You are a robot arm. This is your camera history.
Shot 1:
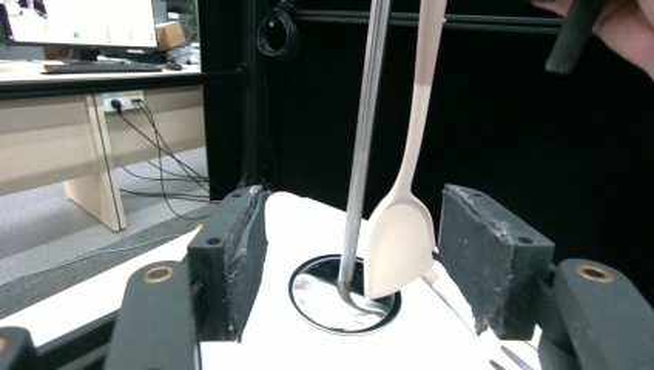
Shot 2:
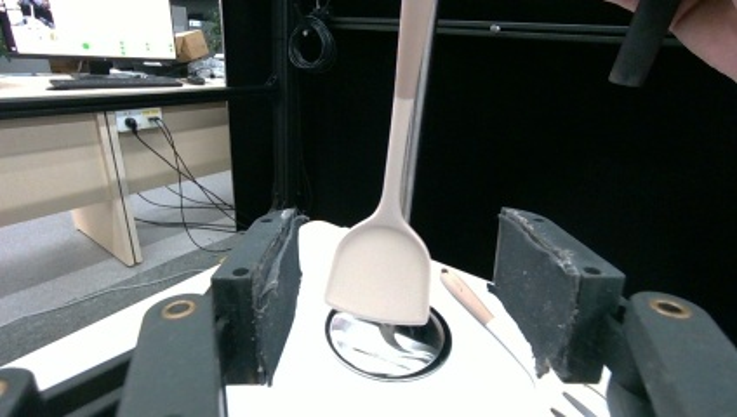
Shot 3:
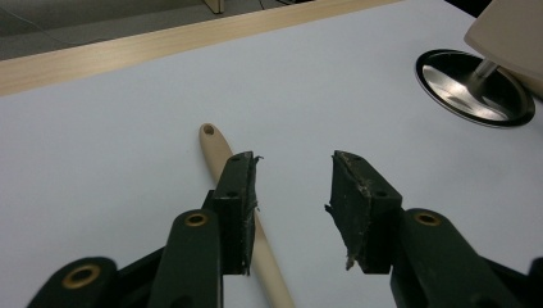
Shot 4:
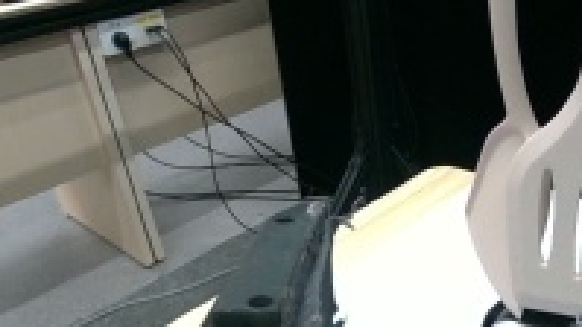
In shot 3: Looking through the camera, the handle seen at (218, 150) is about 23 centimetres away.
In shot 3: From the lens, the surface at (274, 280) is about 18 centimetres away.
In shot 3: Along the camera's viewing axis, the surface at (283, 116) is 29 centimetres out.
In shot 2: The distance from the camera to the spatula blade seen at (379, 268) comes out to 33 centimetres.
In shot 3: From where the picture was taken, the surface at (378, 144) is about 28 centimetres away.
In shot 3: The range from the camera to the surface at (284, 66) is 34 centimetres.
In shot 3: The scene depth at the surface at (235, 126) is 27 centimetres.
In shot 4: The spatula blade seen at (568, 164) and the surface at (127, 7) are 99 centimetres apart.
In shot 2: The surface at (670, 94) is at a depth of 82 centimetres.
